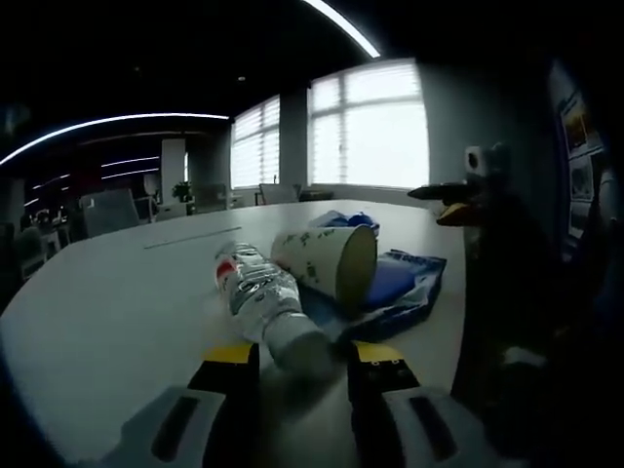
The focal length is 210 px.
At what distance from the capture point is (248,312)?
126 mm

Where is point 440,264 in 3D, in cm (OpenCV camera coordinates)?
(18.4, 2.3, 24.7)

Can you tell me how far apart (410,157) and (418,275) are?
236.6 cm

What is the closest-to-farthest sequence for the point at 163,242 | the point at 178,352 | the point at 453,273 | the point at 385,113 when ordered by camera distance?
the point at 178,352 < the point at 453,273 < the point at 163,242 < the point at 385,113

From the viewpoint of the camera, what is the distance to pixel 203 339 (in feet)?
0.480

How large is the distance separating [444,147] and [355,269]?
2.372m

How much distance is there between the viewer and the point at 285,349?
0.313 ft

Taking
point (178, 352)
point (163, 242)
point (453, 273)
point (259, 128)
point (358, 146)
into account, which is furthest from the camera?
point (259, 128)

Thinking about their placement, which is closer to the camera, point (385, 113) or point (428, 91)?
point (428, 91)

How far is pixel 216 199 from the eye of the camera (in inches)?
102.74

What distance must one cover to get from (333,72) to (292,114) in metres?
1.066

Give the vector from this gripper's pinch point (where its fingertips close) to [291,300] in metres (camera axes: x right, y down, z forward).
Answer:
(-0.008, -0.018, 0.000)

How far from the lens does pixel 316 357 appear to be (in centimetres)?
10.1

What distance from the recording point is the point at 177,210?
2.610 meters

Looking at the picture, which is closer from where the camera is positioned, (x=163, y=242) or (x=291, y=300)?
(x=291, y=300)

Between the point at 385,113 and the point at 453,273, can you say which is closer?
the point at 453,273

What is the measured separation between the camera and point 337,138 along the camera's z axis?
270.0 cm

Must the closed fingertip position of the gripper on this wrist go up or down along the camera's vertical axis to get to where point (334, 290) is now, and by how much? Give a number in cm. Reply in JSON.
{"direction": "up", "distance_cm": 2.0}

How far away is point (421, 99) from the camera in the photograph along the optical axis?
170.1cm

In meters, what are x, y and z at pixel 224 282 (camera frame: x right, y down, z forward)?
(-0.066, 0.027, 0.152)

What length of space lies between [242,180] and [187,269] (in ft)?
15.450

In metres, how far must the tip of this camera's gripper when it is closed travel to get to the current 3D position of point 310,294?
0.043

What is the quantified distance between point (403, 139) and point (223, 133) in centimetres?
459.4

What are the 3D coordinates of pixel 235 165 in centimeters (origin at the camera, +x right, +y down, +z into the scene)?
(-180.9, -204.3, 460.5)

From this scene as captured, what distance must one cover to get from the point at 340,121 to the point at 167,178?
4656 millimetres

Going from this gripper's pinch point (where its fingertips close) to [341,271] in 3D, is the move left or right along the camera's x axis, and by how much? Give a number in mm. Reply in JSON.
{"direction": "right", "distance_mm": 27}

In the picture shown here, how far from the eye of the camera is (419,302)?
184 mm
